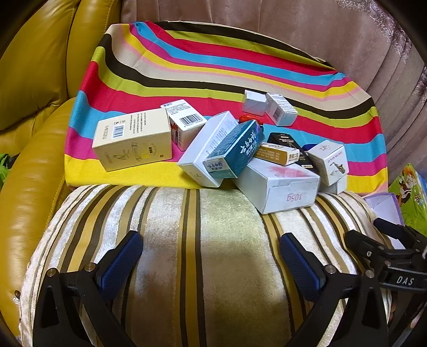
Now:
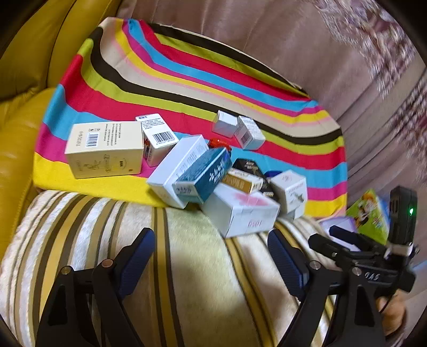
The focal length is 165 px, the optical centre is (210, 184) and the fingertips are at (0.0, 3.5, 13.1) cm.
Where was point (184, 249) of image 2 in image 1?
[217, 227]
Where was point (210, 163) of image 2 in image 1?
[240, 135]
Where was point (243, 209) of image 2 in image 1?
[279, 181]
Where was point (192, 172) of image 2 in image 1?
[222, 146]
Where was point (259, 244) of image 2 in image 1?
[301, 220]
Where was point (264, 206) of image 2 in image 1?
[303, 178]
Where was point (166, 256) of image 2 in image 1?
[196, 236]
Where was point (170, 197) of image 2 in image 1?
[203, 177]
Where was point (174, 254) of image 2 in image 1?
[204, 233]
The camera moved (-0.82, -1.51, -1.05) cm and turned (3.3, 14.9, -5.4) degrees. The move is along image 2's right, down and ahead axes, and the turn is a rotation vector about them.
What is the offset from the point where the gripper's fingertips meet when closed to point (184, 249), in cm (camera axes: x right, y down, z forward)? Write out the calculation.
In image 1: (217, 227)
Lens distortion: small
Without the rotation = (217, 227) rotated by (-3.3, -14.9, 5.4) degrees = (169, 237)
Shift in x = 169 - 184 = -15 px
Pixels from centre = 169 - 210 = -41 px
Depth = (focal length × move right - pixels from centre × move ahead) / shift = (165 × (-0.82) - (-41) × (-1.05)) / (-15) = (-135.3 - 43.05) / (-15) = -178.35 / (-15) = 11.9 cm
Right of the camera ≈ -2.0 cm
Down from the camera ≈ 5.0 cm
From the fingertips = (right, down, depth) - fingertips = (-2.0, 5.0, 11.9) - (0.0, 3.5, 13.1) = (-2.0, 1.5, -1.2) cm
If I closed now, would that point be between the fingertips? maybe
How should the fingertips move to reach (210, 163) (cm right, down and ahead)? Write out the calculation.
In image 1: (240, 135)
Lens distortion: too large to triangulate
Estimated depth ≈ 16.5 cm
Right of the camera = (x - centre x) × depth / focal length = (210 - 210) × 16.5 / 165 = 0.0 cm
Down from the camera = (y - centre y) × depth / focal length = (163 - 184) × 16.5 / 165 = -2.1 cm
From the fingertips = (right, down, depth) - fingertips = (0.0, -2.1, 16.5) - (0.0, 3.5, 13.1) = (0.0, -5.6, 3.4) cm
If I closed now, would that point be between the fingertips? no
